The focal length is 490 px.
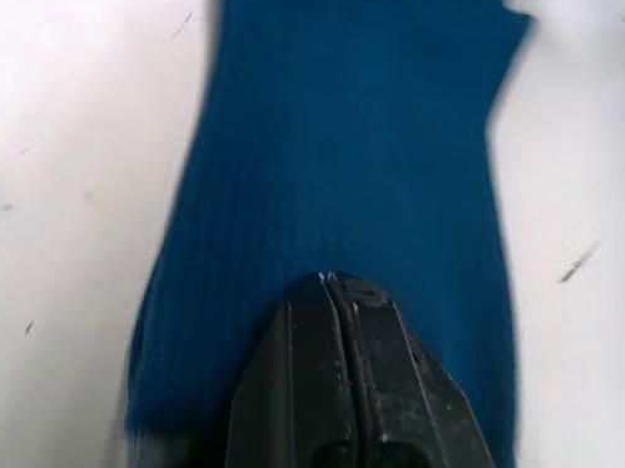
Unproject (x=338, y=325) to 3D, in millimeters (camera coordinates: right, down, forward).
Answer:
(4, 13, 71)

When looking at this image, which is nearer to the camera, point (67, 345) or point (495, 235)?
point (67, 345)

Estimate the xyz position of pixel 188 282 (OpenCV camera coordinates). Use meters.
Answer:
(-0.024, 0.009, 0.092)

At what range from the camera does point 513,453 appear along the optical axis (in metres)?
0.103

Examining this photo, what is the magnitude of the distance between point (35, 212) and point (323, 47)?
0.084 m

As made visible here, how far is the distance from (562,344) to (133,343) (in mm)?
101

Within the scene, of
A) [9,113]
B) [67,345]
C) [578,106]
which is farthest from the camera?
[578,106]

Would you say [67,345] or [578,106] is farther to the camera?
[578,106]

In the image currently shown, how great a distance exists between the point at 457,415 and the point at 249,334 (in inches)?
1.53

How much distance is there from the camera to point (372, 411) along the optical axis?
5.8 cm

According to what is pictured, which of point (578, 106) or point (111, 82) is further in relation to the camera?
point (578, 106)

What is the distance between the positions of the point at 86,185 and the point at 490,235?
0.099 m

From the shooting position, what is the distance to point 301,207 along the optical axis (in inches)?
4.14

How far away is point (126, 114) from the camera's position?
125 mm

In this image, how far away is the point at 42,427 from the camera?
0.285ft

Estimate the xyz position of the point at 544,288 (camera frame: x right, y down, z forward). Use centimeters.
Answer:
(6.0, 1.4, 12.9)

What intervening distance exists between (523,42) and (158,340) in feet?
0.534

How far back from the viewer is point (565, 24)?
19.6 centimetres

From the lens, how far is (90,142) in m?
0.119

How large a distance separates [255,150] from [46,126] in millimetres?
55

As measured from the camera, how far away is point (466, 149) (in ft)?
0.438

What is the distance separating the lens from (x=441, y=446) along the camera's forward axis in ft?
0.184

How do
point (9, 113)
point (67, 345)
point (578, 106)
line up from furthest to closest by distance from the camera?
point (578, 106) > point (9, 113) > point (67, 345)
